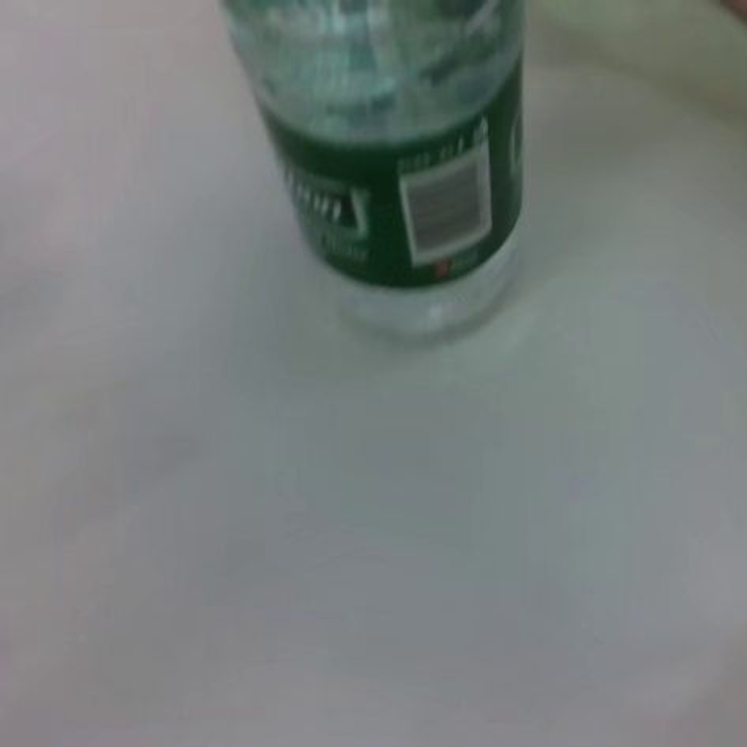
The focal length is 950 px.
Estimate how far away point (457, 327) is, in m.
0.263
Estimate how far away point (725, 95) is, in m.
0.299
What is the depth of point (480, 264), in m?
0.241
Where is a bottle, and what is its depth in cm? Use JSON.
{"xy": [389, 98], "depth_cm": 18.6}
